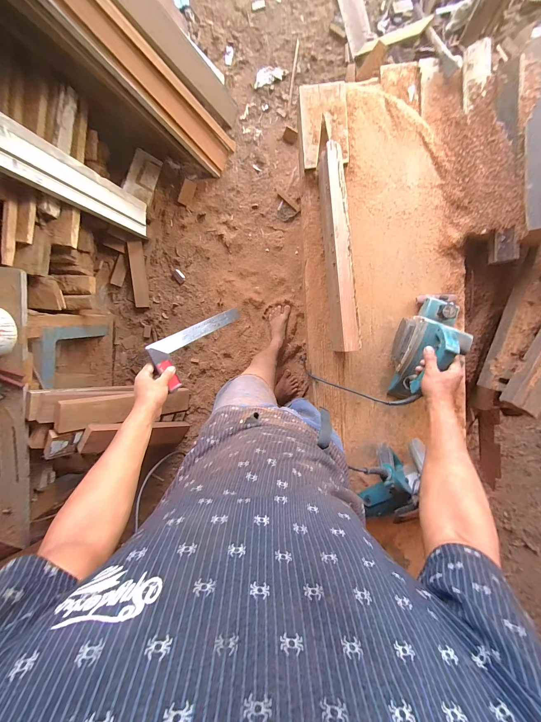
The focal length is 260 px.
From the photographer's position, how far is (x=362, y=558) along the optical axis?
9.54 inches

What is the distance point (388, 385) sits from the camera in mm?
725

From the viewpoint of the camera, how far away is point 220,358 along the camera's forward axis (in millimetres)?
1404

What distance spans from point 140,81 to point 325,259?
95.7 centimetres

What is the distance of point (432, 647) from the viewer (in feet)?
0.630

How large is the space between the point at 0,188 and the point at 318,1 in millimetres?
1555

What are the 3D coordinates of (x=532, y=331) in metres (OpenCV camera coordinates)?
(0.684, -0.077, 0.688)

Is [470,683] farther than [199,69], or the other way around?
[199,69]

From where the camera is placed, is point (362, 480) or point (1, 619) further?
point (362, 480)

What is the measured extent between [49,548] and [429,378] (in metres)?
0.679

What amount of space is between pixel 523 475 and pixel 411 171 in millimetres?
1719

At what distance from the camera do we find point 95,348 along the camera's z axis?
138.1cm

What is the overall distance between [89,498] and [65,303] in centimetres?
108.8

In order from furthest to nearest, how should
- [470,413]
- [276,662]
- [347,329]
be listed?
[470,413] > [347,329] > [276,662]

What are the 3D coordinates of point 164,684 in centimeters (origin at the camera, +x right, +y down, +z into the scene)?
(-5.9, 17.9, 14.6)

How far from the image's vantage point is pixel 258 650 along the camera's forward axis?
0.164 meters

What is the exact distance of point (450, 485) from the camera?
1.368 ft

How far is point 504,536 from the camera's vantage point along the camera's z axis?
151.2 cm

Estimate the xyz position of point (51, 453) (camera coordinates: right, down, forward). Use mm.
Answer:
(-825, 348, 997)

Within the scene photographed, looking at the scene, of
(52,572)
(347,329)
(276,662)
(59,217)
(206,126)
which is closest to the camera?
(276,662)

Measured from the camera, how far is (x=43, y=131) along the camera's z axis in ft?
3.087

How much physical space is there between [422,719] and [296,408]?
594 mm

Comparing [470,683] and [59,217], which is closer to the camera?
[470,683]
